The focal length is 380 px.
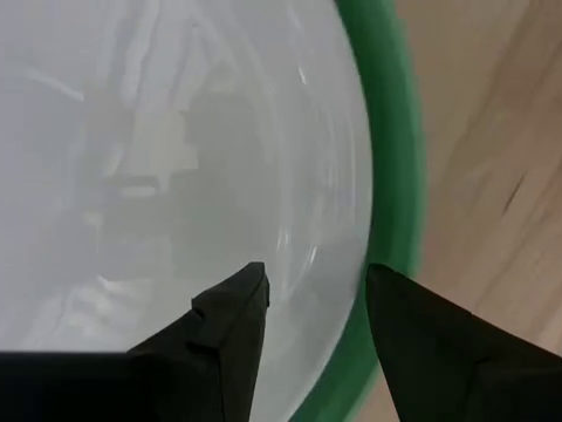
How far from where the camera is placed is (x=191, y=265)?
0.456ft

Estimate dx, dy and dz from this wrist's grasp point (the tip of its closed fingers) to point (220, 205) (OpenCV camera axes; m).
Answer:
(-0.029, -0.022, 0.027)

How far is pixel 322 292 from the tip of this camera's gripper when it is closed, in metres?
0.039

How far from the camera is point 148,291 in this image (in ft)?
0.457

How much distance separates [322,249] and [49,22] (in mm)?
116

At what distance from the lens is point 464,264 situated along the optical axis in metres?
0.153

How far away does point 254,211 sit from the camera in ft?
0.452

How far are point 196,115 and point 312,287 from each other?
76 mm

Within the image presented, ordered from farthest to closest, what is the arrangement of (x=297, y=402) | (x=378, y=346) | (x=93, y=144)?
1. (x=297, y=402)
2. (x=93, y=144)
3. (x=378, y=346)

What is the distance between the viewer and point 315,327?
0.149 m

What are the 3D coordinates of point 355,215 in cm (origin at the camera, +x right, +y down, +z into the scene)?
(2.7, 0.2, 14.2)

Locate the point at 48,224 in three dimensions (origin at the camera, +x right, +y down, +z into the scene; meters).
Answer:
(-0.082, 0.005, 0.131)

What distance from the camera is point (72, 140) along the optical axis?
125 mm

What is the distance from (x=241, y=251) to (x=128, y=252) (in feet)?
0.136

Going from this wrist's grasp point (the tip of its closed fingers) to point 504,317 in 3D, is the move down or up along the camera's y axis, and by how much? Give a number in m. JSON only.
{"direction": "down", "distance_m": 0.025}

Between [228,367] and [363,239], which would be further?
[363,239]

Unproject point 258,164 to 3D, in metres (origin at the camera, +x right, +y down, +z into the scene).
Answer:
(-0.008, -0.016, 0.135)

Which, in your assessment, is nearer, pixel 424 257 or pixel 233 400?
pixel 233 400

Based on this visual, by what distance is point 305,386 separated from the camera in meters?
0.156

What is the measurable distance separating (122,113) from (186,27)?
3.5 centimetres

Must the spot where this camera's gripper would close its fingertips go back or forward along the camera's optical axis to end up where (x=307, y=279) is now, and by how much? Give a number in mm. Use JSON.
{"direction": "forward", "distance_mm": 34}

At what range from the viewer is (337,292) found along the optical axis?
147 mm

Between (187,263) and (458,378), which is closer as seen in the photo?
(458,378)

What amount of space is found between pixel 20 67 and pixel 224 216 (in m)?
0.080

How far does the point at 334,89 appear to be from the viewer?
13.2 centimetres

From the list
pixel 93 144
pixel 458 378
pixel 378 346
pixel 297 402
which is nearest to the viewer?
pixel 458 378

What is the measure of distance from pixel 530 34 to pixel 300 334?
13.9cm
